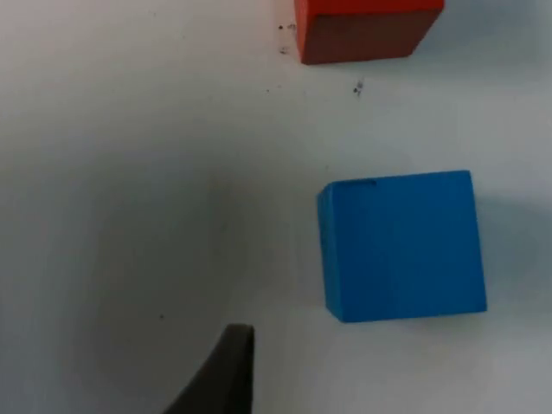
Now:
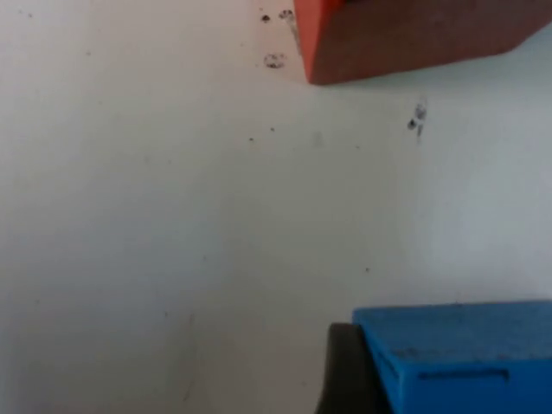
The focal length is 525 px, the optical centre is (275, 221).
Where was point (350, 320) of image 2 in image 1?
[315, 197]
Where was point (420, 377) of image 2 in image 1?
[343, 184]
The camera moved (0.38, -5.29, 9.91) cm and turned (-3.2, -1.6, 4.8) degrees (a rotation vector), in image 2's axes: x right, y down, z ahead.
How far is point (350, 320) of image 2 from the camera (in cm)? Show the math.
In image 1: (315, 197)
Lens distortion: small
Corrected for the turn = (315, 197) rotated by (3.2, 1.6, -4.8) degrees = (327, 164)
Disparity in y = 164 - 320 = -156 px
Pixels from centre = 164 - 221 = -57 px
Depth = (focal length · move down - pixels from centre · move ahead) / disparity = (525 · (-5.29) - (-57) · 9.91) / (-156) = (-2777.25 - (-564.87)) / (-156) = -2212.38 / (-156) = 14.2 cm
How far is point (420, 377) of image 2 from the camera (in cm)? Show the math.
In image 1: (343, 184)
Lens distortion: small
Corrected for the turn = (343, 184) rotated by (3.2, 1.6, -4.8) degrees = (354, 148)
Disparity in y = 148 - 377 = -229 px
Pixels from centre = 148 - 221 = -73 px
Depth = (focal length · move down - pixels from centre · move ahead) / disparity = (525 · (-5.29) - (-73) · 9.91) / (-229) = (-2777.25 - (-723.43)) / (-229) = -2053.82 / (-229) = 9.0 cm
